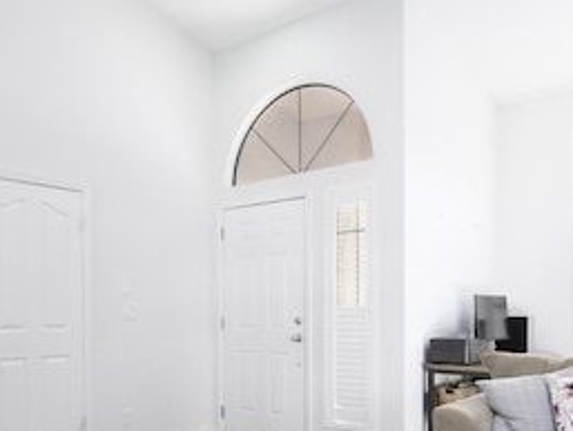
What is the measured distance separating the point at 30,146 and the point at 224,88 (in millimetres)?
1938

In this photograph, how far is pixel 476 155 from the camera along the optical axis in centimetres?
566

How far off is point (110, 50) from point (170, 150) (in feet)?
2.88

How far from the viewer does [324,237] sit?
4770mm

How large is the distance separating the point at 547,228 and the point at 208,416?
348 centimetres

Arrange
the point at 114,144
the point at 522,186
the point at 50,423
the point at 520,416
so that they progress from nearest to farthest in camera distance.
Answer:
the point at 520,416 → the point at 50,423 → the point at 114,144 → the point at 522,186

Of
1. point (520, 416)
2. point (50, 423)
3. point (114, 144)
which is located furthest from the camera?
point (114, 144)

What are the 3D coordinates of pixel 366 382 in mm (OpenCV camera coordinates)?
(582, 1234, 4379)

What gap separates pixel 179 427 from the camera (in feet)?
16.1

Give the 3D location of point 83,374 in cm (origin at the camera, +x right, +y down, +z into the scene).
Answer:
(-149, 116, 432)

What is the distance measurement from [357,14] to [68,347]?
3212mm

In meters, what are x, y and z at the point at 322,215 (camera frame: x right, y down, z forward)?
(0.27, 0.03, 4.81)

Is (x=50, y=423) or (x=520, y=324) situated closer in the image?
(x=50, y=423)

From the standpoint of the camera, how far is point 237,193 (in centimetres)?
540

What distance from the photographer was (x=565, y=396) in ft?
8.86

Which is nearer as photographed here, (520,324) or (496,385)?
(496,385)

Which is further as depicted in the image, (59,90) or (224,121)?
(224,121)

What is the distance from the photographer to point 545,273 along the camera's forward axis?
5639 millimetres

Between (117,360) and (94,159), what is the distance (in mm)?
1525

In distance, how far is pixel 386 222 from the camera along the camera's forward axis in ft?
14.6

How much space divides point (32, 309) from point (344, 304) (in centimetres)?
224

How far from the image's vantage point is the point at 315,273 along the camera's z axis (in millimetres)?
4753

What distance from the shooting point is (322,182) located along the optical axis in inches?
191
